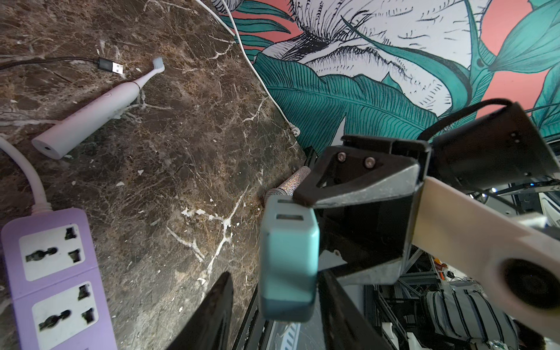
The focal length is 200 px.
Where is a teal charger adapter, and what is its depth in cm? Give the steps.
Pixel: (287, 257)
Endpoints: (259, 257), (318, 261)
Size in the image = sqrt((318 - 259)^2 + (261 - 257)^2) = 59 px
True size: about 2.4 cm
Distance from the camera = focal length * true size / size in the image = 200 * 2.4 / 59 = 8.1 cm
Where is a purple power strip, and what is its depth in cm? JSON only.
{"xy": [51, 272], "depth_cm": 15.9}
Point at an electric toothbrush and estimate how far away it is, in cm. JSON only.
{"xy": [91, 118], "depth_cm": 22.4}
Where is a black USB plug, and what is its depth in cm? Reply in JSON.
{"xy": [110, 66], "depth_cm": 27.6}
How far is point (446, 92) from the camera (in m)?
0.55
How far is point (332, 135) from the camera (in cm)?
72.4
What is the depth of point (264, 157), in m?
0.50
